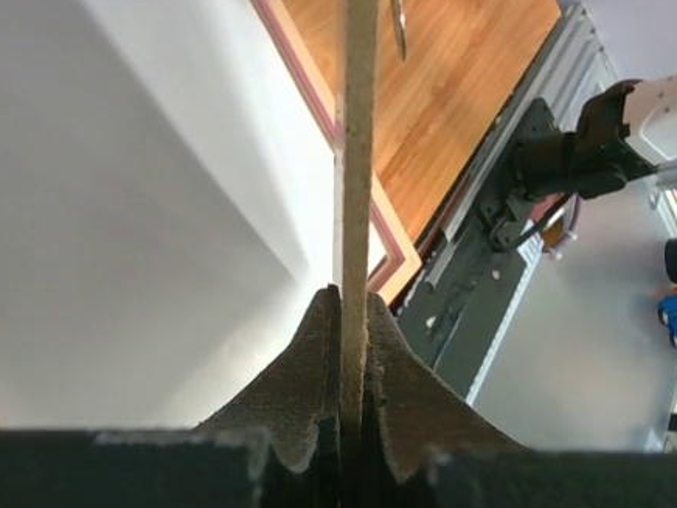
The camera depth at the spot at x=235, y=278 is four hundred sixty-six millimetres.
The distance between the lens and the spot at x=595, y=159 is six hundred twenty-six millimetres.
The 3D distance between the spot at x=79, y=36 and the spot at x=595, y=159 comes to four hundred sixty millimetres.
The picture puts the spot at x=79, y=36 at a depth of four hundred four millimetres.
